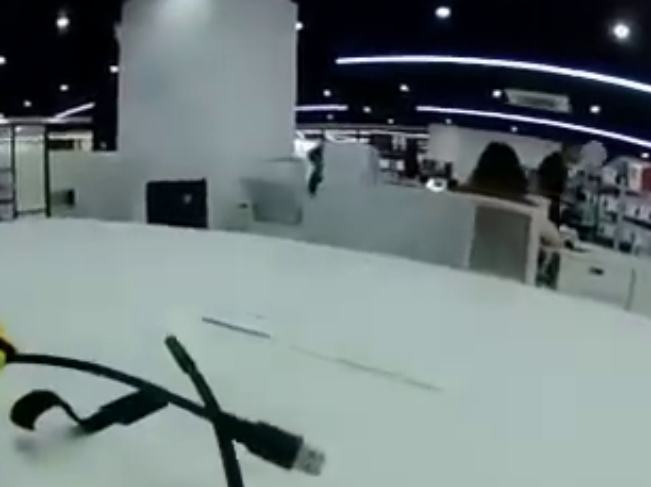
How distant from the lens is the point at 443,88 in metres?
5.896

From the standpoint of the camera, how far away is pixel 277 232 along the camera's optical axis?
2799mm

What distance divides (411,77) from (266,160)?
372.1cm

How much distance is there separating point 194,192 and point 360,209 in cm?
189.5

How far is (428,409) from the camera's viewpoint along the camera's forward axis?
32.8cm

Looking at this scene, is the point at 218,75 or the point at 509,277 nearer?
the point at 509,277

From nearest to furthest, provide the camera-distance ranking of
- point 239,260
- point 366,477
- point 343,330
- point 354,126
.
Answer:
1. point 366,477
2. point 343,330
3. point 239,260
4. point 354,126

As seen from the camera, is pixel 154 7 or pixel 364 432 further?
pixel 154 7

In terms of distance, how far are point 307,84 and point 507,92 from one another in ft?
9.276

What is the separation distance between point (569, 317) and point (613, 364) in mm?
190

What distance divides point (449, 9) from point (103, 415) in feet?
14.363

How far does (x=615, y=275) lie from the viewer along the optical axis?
1.887m

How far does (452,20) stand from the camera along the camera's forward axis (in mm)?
4084

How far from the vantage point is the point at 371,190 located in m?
1.177

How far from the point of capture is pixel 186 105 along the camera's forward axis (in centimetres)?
296.7

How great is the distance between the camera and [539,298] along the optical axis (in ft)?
2.483

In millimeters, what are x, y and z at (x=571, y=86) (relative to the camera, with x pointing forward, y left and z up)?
(5197, -3385, 2270)

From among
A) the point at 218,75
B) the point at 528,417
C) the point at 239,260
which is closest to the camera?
the point at 528,417

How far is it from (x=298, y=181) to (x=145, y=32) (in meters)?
1.805

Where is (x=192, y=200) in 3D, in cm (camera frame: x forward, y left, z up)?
(281.4, 84.7, 29.2)

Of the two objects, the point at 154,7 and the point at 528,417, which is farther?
the point at 154,7

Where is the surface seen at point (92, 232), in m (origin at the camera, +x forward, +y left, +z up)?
(1.178, 0.667, 0.052)

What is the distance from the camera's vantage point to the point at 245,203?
9.576 feet
